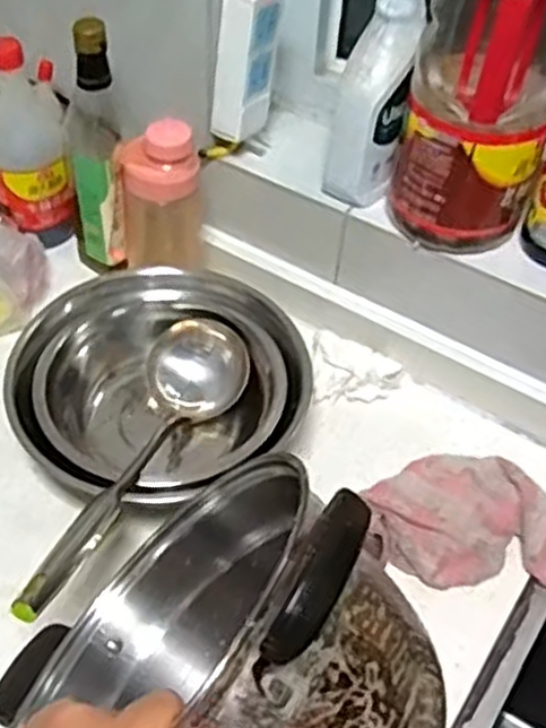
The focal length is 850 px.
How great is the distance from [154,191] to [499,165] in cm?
28.7

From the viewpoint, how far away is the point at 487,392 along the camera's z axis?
78.8 centimetres

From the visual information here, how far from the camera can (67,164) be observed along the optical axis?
817 millimetres

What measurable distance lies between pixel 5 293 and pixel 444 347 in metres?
0.41

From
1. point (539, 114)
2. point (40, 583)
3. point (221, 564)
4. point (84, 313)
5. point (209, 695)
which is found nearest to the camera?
point (209, 695)

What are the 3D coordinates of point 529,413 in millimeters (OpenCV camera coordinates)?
(226, 44, 773)

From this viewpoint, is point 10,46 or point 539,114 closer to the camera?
point 539,114

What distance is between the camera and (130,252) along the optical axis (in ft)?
2.69

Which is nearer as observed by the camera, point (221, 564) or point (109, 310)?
point (221, 564)

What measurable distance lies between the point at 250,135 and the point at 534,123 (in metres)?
0.25

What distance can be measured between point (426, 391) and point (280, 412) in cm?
16.8

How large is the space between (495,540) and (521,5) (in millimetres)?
387

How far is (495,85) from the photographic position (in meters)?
0.62

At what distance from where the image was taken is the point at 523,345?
2.412 feet

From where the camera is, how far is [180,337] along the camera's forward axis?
2.490 feet

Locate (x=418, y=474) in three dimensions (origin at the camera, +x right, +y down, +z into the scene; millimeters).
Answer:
(120, 92, 717)

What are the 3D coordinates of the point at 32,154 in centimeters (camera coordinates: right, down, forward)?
(-24.0, -20.9, 84.1)

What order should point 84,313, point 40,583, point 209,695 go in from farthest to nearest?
point 84,313, point 40,583, point 209,695

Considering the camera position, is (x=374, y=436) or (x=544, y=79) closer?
(x=544, y=79)

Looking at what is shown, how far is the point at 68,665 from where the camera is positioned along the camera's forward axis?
0.56 m

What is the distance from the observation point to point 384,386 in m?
0.80

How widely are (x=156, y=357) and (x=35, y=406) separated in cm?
12.4

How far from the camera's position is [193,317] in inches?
29.39
